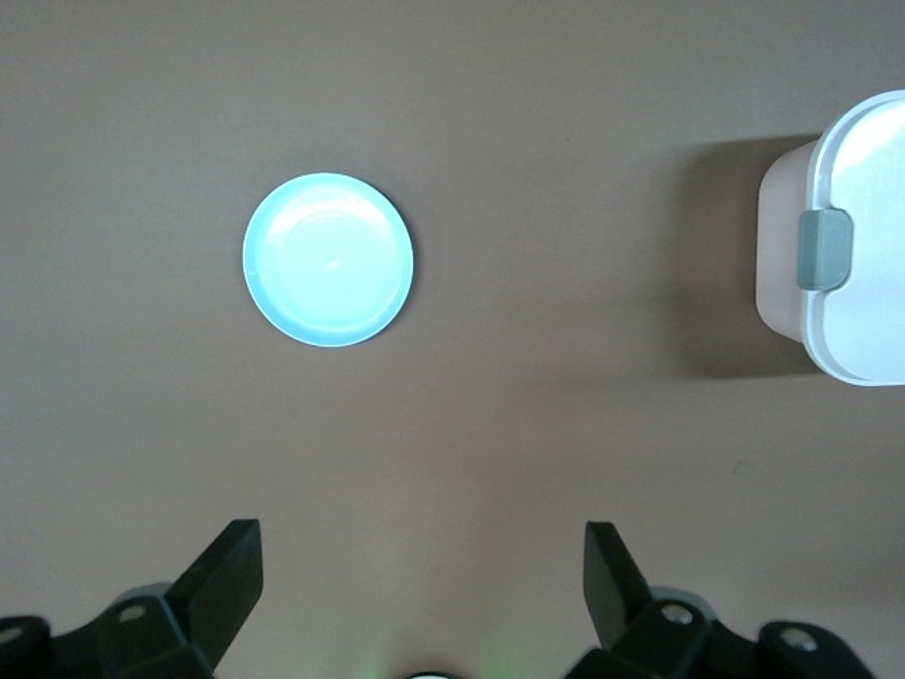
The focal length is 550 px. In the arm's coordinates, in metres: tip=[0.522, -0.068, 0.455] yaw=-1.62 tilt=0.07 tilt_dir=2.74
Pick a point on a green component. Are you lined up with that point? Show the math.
Green component: pixel (825, 229)
Going straight down, the gripper lands at: (457, 339)
Gap right in the image ≈ 0.299 m
Gap up in the image ≈ 0.107 m
Image right, in the arm's axes = (cos(yaw), sin(yaw)) = (cos(-1.62), sin(-1.62)) = (-0.049, -0.999)
Image up, in the arm's axes = (-sin(yaw), cos(yaw)) = (0.999, -0.049)
Move = gap right × image right + gap up × image up = 0.299 × (-0.049, -0.999) + 0.107 × (0.999, -0.049) = (0.092, -0.304) m
Target = tip + move = (0.522, -0.068) + (0.092, -0.304) = (0.614, -0.372) m
Length of the move = √(0.092² + (-0.304)²) = 0.318 m
Lined up (within 0.02 m)? 0.318 ≥ 0.02, so no
